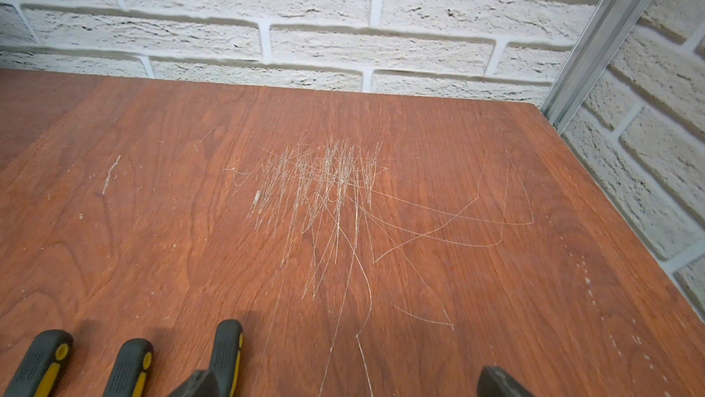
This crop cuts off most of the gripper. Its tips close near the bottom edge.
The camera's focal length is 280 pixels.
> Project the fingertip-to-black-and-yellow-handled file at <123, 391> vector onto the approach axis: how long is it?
Approximately 2.5 cm.
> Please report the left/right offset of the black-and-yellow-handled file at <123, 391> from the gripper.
11.2 cm to the left.
